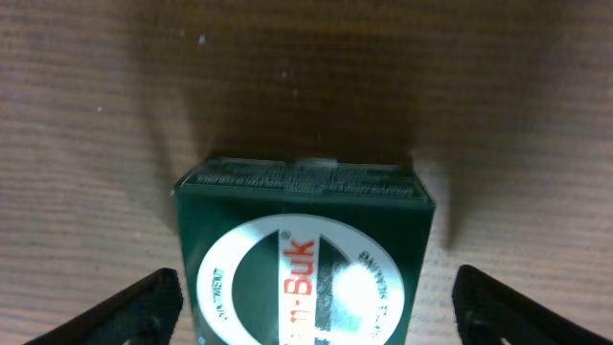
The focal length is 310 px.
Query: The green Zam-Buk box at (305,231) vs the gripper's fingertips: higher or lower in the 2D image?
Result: higher
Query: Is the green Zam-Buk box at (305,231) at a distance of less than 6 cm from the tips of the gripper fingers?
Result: yes
